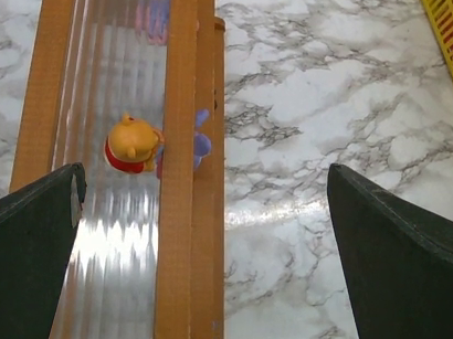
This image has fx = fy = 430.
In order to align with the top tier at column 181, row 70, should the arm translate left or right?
left

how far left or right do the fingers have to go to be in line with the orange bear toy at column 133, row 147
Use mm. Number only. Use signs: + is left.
40

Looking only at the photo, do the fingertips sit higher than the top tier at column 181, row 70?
no

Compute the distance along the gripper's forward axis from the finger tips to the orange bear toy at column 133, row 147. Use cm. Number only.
5.0

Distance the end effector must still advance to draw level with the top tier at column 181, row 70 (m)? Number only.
0.132

